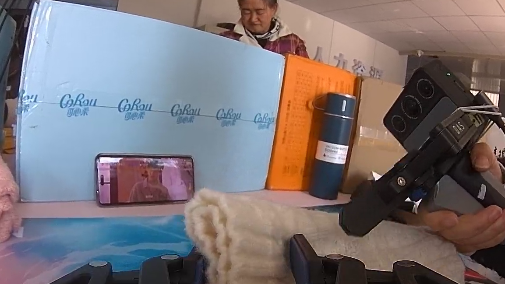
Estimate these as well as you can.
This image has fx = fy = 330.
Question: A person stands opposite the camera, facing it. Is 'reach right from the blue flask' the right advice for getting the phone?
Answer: yes

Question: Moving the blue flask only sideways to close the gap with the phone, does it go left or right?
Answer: left

